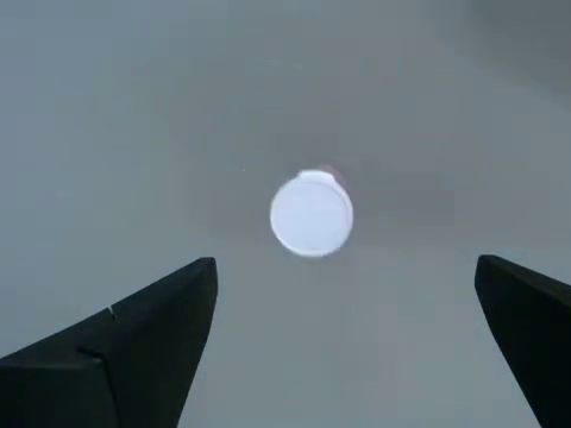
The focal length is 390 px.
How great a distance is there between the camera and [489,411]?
19.1cm

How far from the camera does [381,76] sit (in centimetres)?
16.6

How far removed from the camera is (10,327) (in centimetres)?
23.0

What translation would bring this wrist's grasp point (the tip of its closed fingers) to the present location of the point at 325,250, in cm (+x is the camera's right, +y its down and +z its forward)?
(-0.7, -0.6, 1.6)

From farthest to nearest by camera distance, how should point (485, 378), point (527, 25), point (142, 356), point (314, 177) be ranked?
point (485, 378)
point (527, 25)
point (314, 177)
point (142, 356)

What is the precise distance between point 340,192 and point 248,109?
0.264 feet

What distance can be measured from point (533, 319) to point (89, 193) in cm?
19.9

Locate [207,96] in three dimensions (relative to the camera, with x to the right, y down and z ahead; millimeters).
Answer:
(-36, -54, 182)

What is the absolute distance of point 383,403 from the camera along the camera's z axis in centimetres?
20.1

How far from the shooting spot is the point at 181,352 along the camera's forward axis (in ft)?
0.28

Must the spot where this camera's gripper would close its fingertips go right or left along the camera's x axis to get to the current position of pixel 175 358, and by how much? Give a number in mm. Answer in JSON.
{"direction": "left", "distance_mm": 44}

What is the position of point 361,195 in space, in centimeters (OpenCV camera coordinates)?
(3.6, -0.9, 17.9)

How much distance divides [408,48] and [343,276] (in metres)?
0.11

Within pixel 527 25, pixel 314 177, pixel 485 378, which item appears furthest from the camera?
pixel 485 378

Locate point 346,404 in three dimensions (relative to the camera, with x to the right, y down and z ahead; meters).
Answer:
(0.033, 0.103, 0.205)

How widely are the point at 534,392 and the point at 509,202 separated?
4.34 inches

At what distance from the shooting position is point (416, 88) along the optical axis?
165 millimetres

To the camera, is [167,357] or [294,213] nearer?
[167,357]

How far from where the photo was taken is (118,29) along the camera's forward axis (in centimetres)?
18.2

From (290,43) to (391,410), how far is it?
0.627 ft

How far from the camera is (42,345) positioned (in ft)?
0.22

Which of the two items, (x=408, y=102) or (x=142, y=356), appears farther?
(x=408, y=102)

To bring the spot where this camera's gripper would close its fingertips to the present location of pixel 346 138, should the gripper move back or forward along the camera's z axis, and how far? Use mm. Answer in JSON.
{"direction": "forward", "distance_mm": 67}

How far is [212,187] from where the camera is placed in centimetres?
19.1

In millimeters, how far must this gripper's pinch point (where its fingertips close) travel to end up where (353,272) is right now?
82

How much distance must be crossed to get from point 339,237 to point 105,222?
13.7cm
